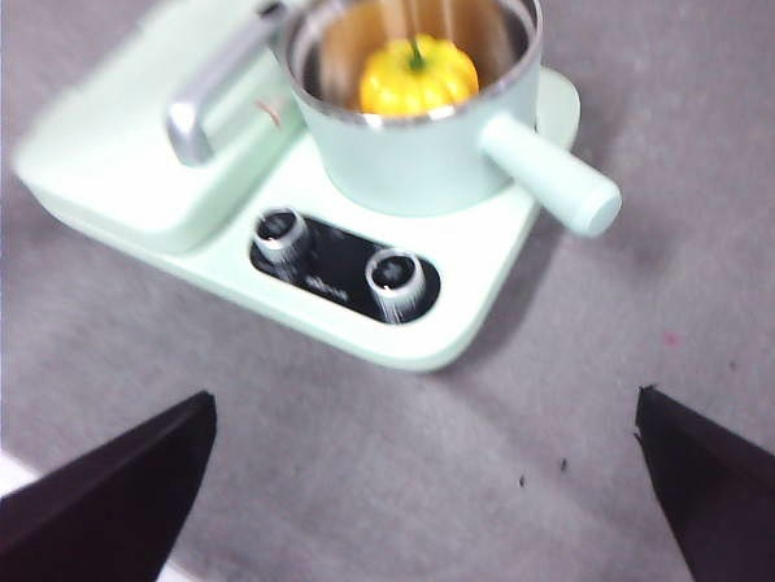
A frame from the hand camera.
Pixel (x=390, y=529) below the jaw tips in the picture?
Yep.
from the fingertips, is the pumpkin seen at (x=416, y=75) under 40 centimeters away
Yep.
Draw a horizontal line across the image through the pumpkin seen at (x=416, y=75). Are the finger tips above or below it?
Below.
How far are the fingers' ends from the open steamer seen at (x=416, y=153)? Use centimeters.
23.1 centimeters.
